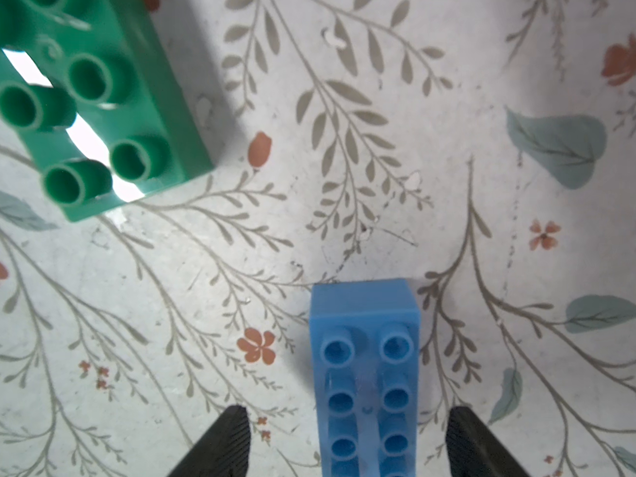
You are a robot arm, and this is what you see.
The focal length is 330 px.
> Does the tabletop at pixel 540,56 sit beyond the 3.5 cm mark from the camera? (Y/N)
Y
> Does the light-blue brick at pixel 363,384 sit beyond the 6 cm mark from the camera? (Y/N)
Y
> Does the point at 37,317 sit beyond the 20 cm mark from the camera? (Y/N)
N
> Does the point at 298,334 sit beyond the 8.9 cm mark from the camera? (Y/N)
Y
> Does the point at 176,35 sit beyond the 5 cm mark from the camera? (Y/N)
Y
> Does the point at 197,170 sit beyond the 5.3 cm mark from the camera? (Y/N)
Y
